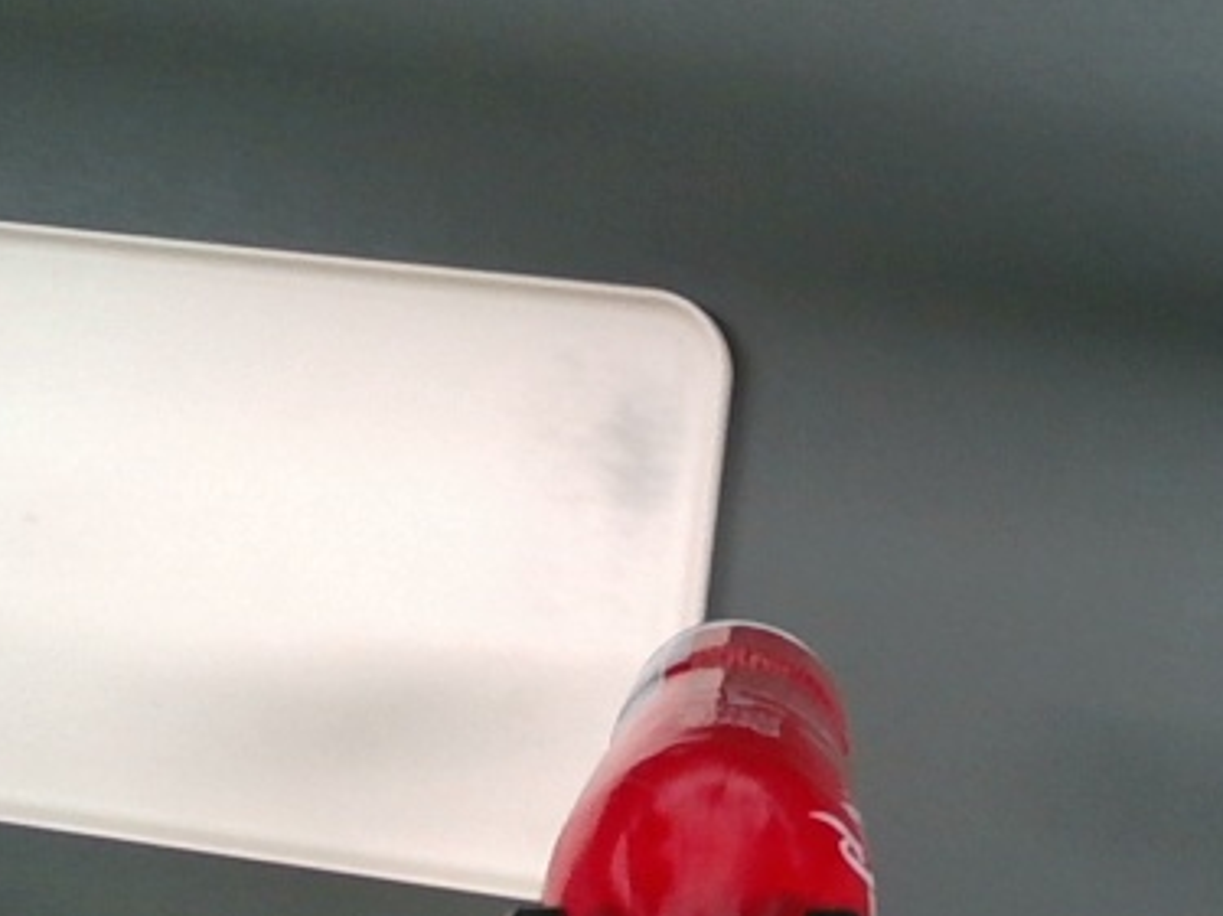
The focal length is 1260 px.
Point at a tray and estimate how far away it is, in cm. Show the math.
Position in the image: (177, 549)
Edge pixels: (250, 858), (312, 255)
Size in the image = √((312 - 250)² + (858 - 255)²) = 606 px
Actual size ≈ 27.0 cm
Distance from the camera = focal length × actual size / size in the image = 1260 × 27.0 / 606 = 56.1 cm
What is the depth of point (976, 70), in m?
0.534
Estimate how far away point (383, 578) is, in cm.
55.3
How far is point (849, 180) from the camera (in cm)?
53.8
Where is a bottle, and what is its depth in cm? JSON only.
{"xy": [706, 891], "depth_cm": 14.9}
